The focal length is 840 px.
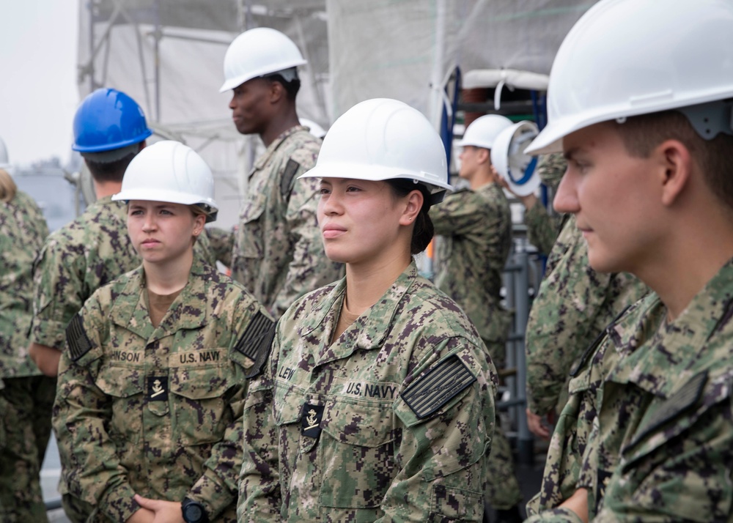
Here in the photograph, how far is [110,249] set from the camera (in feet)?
12.1

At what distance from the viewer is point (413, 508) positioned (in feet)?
6.42

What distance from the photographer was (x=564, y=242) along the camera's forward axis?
365 cm

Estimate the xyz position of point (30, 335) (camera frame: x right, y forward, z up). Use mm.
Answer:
(-1529, 3844, -335)

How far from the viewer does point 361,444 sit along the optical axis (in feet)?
6.82

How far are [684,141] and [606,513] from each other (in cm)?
62

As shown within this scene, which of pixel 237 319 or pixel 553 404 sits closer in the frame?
pixel 237 319

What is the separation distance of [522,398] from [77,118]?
3877mm

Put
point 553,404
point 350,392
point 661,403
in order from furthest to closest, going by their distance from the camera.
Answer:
point 553,404
point 350,392
point 661,403

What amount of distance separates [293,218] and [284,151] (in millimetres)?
415

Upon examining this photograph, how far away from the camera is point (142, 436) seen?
9.76ft

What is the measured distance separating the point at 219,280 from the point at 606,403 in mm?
1954

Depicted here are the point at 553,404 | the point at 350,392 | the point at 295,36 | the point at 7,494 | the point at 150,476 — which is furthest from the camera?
the point at 295,36

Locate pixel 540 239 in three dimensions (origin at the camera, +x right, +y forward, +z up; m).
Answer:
(1.13, 5.51, 0.15)

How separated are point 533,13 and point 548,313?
2.55 metres

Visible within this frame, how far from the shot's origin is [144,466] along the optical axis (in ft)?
9.77

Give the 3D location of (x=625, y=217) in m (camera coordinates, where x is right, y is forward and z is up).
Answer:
(0.43, 1.42, 0.07)

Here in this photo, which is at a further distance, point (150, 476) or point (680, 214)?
point (150, 476)

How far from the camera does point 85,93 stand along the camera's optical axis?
12.4 meters

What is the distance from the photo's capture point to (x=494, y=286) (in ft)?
18.0

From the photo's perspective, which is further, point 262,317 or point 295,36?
point 295,36

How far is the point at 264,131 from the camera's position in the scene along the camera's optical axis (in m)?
4.28

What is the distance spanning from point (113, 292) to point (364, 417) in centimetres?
145
